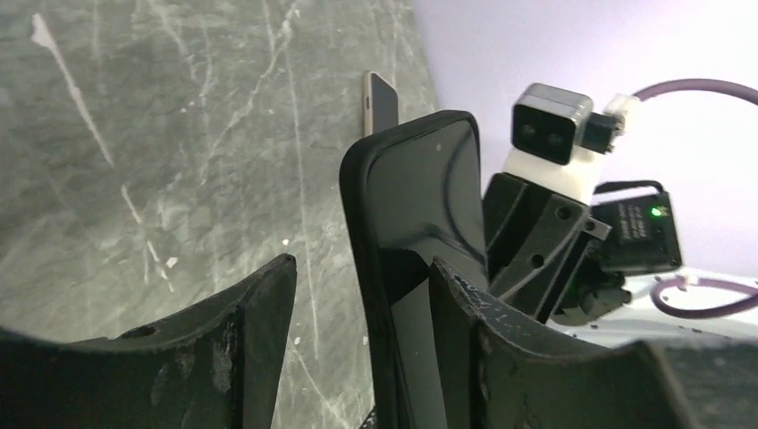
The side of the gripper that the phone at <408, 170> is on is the right.
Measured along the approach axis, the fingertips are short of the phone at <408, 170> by 0.017 metres.
